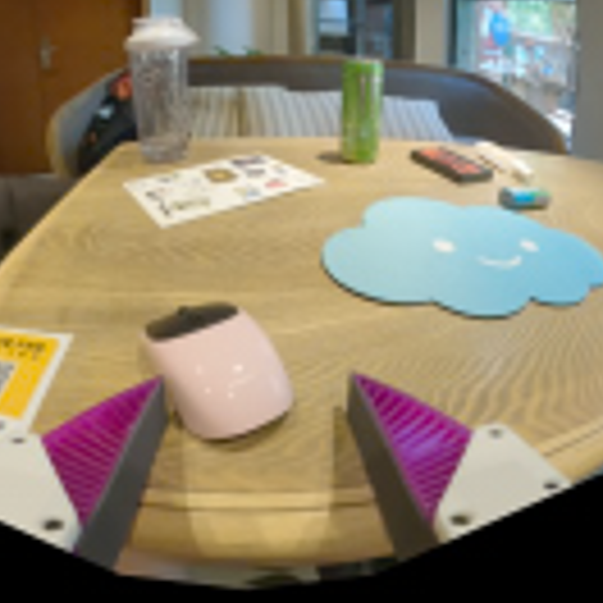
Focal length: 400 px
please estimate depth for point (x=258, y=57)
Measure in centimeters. 134.6 cm.
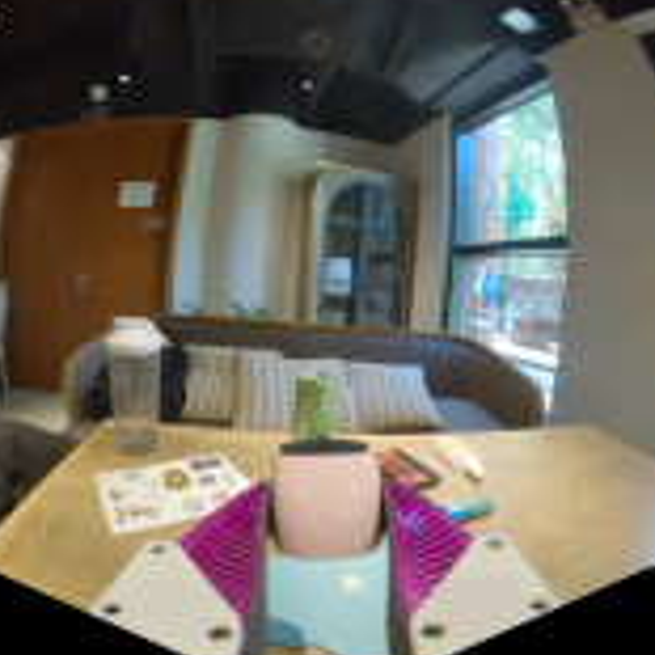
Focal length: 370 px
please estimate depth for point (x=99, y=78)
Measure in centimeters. 218.0 cm.
